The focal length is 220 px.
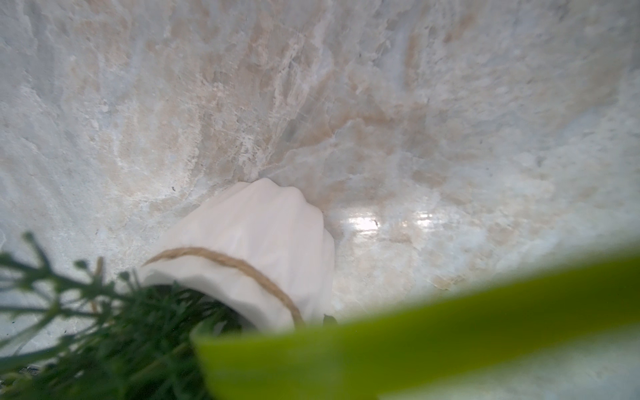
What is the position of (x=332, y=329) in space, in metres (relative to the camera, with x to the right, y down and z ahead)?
(0.010, 0.047, 0.087)

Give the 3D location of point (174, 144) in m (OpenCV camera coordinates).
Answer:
(-0.091, -0.036, 0.155)

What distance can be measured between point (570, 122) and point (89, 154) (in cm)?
30.0

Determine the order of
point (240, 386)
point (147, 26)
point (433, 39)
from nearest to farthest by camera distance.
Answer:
1. point (240, 386)
2. point (433, 39)
3. point (147, 26)

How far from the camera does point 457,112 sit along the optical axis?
0.116 metres

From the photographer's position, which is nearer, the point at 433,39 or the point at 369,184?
the point at 433,39

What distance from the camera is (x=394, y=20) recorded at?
107 mm

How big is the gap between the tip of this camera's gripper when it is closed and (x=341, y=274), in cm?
8.0

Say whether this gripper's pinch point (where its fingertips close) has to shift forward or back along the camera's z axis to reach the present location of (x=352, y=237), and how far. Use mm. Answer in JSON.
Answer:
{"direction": "forward", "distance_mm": 61}

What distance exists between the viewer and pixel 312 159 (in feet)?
0.463

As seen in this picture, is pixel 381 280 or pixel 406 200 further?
pixel 381 280

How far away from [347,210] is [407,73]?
7.9 cm

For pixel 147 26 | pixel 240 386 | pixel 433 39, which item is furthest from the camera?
pixel 147 26

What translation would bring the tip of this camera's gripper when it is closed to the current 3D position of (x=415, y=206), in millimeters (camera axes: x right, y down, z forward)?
(67, -47, 44)

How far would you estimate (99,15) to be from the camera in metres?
0.133

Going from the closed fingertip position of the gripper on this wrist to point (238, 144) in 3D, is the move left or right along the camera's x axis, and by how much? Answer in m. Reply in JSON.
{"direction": "left", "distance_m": 0.045}

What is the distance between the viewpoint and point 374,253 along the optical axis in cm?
15.8

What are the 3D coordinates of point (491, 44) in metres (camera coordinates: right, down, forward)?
(0.086, -0.067, 0.104)

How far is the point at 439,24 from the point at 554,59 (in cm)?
5.3

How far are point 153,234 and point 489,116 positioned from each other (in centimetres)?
24.5

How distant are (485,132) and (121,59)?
216 millimetres

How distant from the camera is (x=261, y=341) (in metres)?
0.077

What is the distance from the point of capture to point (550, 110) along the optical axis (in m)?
0.108

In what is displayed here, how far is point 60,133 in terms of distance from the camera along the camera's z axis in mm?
170

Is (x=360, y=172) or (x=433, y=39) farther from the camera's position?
(x=360, y=172)

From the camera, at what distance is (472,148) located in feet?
0.398

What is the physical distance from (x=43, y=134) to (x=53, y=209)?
0.067 metres
